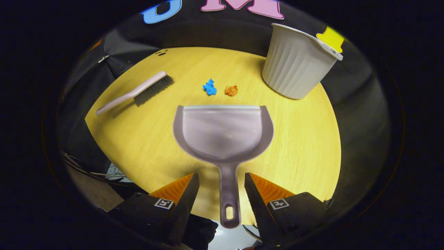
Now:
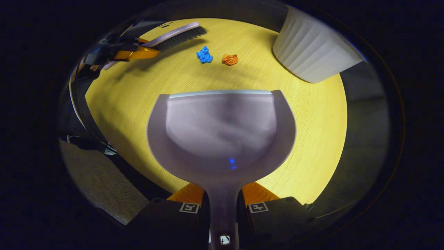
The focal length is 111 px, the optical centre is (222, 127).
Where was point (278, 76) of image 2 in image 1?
[271, 100]
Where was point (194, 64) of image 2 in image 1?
[202, 97]
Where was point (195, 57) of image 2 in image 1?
[201, 90]
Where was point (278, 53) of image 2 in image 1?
[268, 79]
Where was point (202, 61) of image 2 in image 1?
[208, 94]
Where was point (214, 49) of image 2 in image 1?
[215, 81]
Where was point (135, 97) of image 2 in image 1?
[145, 124]
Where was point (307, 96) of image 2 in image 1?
[297, 111]
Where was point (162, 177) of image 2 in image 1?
hidden
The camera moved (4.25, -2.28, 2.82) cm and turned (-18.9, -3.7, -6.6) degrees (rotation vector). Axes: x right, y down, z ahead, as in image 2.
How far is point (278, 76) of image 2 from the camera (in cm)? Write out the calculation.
Match in image 1: (271, 100)
Lens distortion: too large to triangulate
Estimated depth ≈ 21.2 cm
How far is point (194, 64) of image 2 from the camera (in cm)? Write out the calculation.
Match in image 1: (202, 97)
Lens distortion: too large to triangulate
Estimated depth ≈ 21.6 cm
